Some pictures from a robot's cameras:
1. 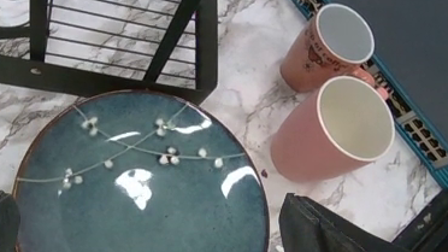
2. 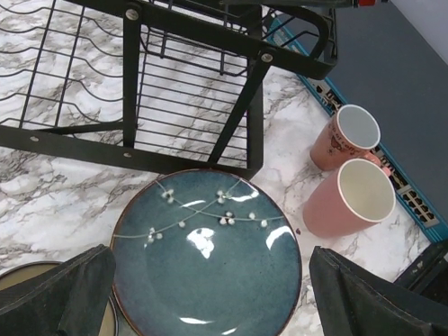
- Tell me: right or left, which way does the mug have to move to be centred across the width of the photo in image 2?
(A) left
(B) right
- (A)
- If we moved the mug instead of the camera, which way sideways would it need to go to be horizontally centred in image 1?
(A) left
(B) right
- (A)
